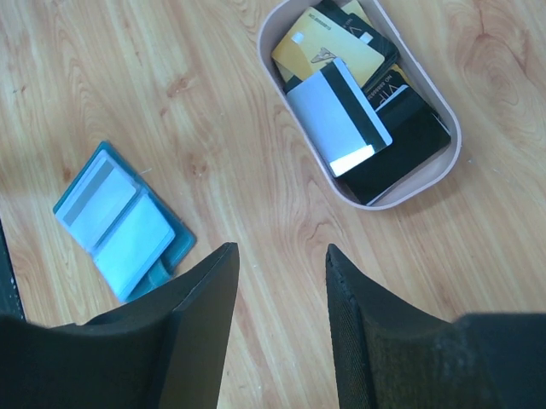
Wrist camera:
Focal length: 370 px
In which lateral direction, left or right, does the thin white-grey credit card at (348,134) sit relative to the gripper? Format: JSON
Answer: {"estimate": "right"}
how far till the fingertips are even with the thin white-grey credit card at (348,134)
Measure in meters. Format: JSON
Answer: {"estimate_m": 0.151}
